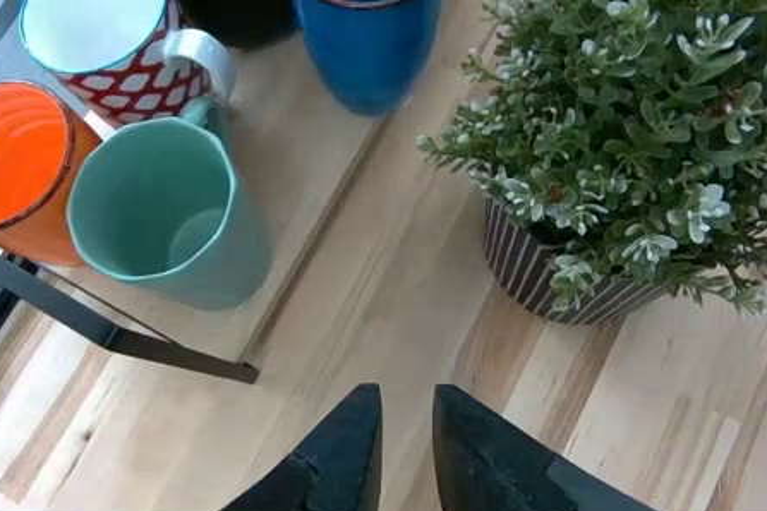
Q: Tell me the sideways offset of the teal-green mug seen at column 165, row 223 relative to the end effector.
A: 0.135 m to the left
Q: Estimate the left/right move needed to align the gripper with the orange mug seen at column 9, row 144.
A: 0.207 m to the left
Q: With 0.18 m more along my pointing direction, would I still be short of the potted plant? Answer yes or no.
A: no
Q: Work out how much the end effector should move sideways and vertically to point at the potted plant.
A: 0.096 m to the right, then 0.044 m up
Q: How far across, left or right, is the red-patterned white mug seen at column 136, row 62 from the jaws?
A: 0.131 m to the left
Q: How should the jaws travel relative to themselves to get to the blue mug seen at column 368, row 35?
A: 0.008 m to the left, then 0.097 m up, then 0.253 m forward
Q: how far till the fingertips are even with the red-patterned white mug seen at column 136, row 62
A: 0.224 m
